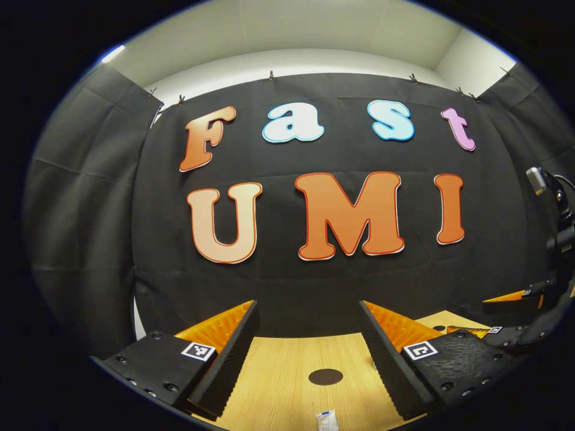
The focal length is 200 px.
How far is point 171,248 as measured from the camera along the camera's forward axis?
27.75 inches

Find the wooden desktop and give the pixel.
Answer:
(284,383)

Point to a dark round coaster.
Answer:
(325, 376)

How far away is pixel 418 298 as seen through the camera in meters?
0.539

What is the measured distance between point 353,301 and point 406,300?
21.5cm

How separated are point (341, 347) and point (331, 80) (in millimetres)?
1246

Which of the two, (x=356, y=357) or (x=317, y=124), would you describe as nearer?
(x=356, y=357)

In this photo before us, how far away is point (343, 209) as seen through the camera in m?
0.615

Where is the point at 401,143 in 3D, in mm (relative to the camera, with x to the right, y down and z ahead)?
(426, -321, 592)

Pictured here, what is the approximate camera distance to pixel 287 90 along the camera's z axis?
69.3cm

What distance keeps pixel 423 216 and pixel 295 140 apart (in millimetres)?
564

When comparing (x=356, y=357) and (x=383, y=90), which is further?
(x=383, y=90)

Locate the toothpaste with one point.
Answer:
[327,421]

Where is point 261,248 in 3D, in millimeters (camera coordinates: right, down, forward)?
(-92, 128, 658)

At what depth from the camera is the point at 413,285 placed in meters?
0.548

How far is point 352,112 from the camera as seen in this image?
0.635 m

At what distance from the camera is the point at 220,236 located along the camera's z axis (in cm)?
68.1

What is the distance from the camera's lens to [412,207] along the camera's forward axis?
1.863 feet

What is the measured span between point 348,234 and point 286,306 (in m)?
0.375
